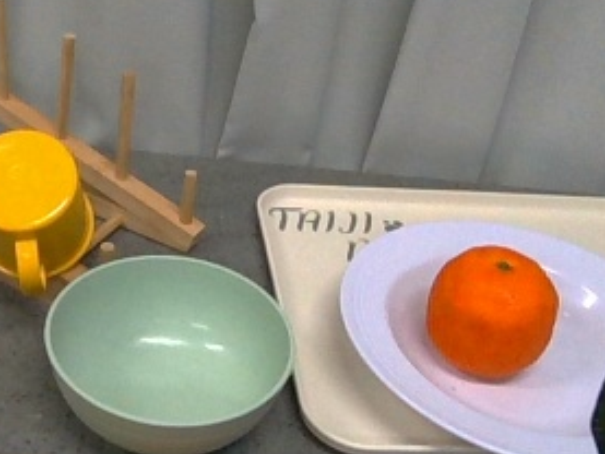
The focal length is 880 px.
What's the range from the camera to the point at column 295, row 265?

25.2 inches

In this picture, how far from the camera is the point at column 40, row 193?

19.1 inches

From the camera's point of view, is the point at column 315, row 343 more than 9 inches away? Answer yes or no.

Yes

How much distance separates the camera from the point at column 199, row 243?

25.4 inches

Report the depth value at the point at column 143, row 66.

27.5 inches

What's the depth to the point at column 97, row 313?

19.7 inches

Guess how far the point at column 405, row 378 is from the lens.

20.8 inches

